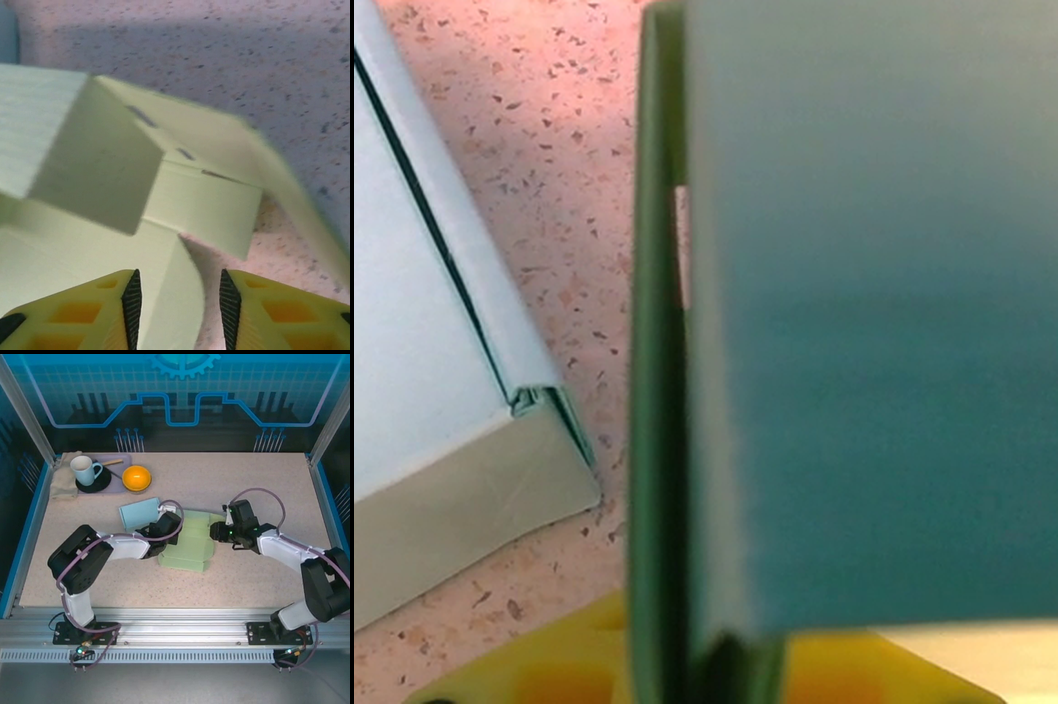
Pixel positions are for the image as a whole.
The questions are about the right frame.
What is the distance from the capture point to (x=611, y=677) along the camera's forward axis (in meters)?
0.07

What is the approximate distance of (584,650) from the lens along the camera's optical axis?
71 mm

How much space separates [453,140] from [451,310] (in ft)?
0.26

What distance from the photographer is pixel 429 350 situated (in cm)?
9.5

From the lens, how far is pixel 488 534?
0.381 ft

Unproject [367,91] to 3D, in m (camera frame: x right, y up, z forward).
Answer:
(-0.055, 0.042, 0.113)

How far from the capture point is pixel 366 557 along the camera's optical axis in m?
0.10

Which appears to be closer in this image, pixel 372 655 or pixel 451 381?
pixel 451 381

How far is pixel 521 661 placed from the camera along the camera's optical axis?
69mm

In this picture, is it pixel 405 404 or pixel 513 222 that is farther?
pixel 513 222

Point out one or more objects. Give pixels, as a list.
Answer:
- paper box [966, 297]

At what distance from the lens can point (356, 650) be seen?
4.73 inches

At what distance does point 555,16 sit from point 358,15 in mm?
65

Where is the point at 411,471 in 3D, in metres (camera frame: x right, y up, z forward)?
(-0.038, -0.015, 0.089)

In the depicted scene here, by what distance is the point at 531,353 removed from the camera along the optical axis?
9.4 cm

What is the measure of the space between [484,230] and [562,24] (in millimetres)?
95

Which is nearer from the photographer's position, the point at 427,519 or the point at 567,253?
the point at 427,519

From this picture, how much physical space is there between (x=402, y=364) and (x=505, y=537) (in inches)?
1.63
